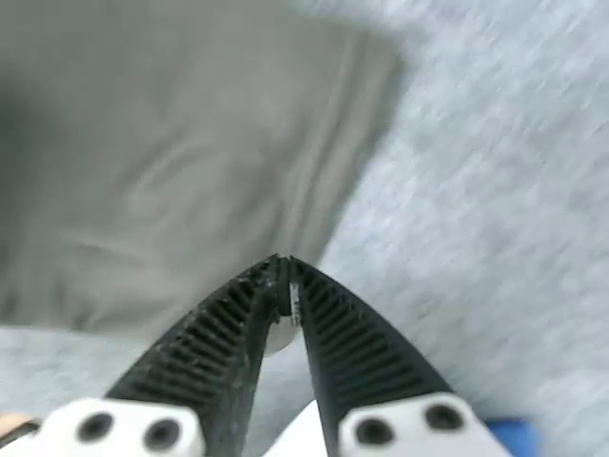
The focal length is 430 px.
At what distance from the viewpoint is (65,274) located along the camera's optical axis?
0.684 feet

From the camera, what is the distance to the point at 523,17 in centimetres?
14.8

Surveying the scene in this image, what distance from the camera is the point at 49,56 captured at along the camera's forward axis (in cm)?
16.2

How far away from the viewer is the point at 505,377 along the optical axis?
0.223 meters

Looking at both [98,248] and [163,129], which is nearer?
[163,129]

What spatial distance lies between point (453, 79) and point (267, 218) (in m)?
0.091

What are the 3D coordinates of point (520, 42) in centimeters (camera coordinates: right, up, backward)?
(7.7, 6.3, -15.2)

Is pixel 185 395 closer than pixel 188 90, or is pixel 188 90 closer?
pixel 185 395

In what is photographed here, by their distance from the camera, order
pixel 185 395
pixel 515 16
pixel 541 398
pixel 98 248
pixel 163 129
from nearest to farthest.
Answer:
pixel 185 395
pixel 515 16
pixel 163 129
pixel 98 248
pixel 541 398

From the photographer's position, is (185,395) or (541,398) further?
(541,398)

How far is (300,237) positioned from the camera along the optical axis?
0.629ft

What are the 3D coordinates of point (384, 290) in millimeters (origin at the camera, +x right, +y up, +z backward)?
(40, -32, -202)

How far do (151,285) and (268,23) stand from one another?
129 mm

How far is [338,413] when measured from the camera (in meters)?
0.082

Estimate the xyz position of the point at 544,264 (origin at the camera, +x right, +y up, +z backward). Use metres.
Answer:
(0.108, -0.018, -0.190)

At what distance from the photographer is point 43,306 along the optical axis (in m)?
0.219

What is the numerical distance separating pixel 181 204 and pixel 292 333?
0.283 feet

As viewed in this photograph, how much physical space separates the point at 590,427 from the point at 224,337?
0.792 ft

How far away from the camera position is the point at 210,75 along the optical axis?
0.531ft

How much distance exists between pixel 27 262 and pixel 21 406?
108mm

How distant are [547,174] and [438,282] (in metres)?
0.064

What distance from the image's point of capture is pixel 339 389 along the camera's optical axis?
0.286 feet

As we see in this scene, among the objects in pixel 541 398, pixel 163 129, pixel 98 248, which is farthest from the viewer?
pixel 541 398
